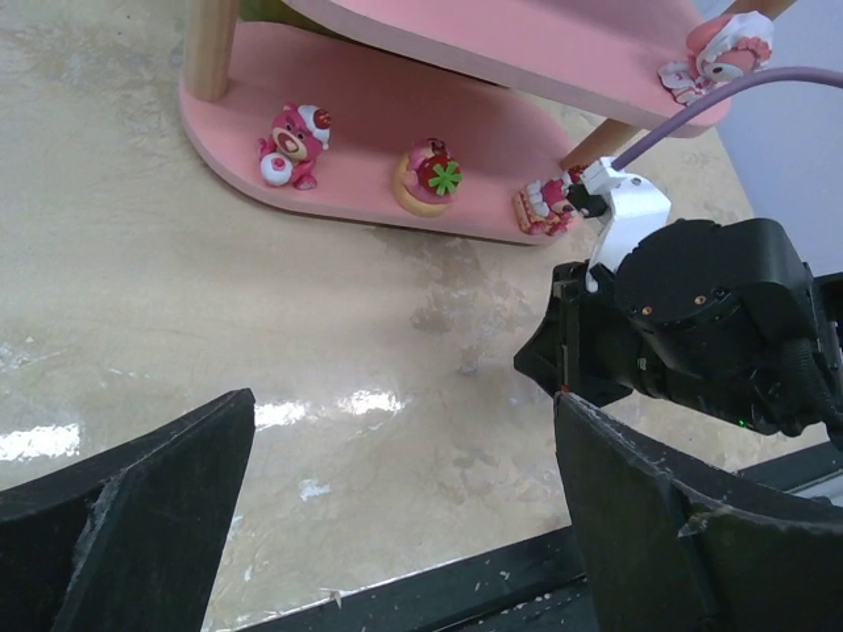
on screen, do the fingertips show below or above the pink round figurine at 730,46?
below
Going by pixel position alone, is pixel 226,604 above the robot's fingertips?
no
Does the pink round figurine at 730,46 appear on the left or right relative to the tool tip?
right
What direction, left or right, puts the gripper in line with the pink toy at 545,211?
right
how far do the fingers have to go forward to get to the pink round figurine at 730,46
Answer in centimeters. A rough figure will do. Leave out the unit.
25
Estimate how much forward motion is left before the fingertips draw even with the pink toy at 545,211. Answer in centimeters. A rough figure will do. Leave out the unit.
29
